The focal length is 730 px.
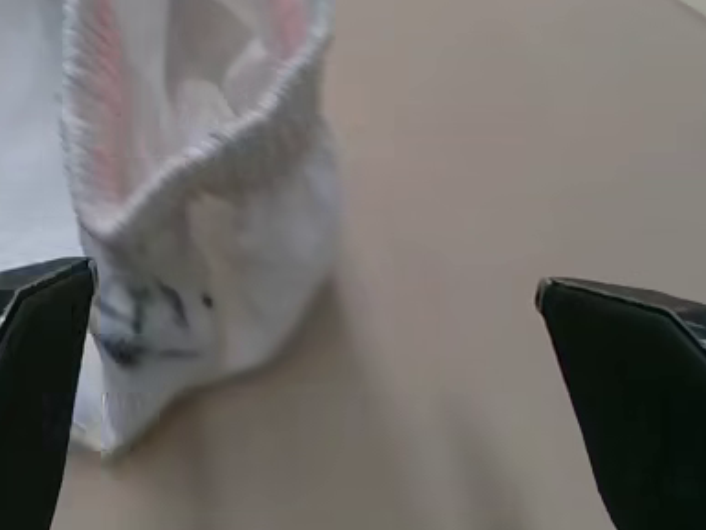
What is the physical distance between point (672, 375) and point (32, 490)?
6.5 centimetres

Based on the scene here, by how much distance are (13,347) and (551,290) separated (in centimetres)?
7.2

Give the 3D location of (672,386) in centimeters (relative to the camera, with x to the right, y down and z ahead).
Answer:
(3.2, 1.2, 7.6)

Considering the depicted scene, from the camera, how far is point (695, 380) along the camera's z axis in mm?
73

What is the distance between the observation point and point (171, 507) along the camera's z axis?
0.539 feet

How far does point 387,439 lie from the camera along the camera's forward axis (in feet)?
0.615

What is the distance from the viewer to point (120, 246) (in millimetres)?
108

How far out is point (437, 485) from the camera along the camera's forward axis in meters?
0.184

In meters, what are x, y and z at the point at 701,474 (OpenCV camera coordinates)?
(0.033, 0.020, 0.072)

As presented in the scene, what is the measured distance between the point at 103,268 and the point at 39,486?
4.7cm

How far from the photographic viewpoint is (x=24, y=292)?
0.239 feet

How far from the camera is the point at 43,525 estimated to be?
2.90 inches

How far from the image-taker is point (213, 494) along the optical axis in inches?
6.64

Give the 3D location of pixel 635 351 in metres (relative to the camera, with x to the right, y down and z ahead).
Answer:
(0.031, 0.009, 0.083)

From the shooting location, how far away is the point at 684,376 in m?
0.074
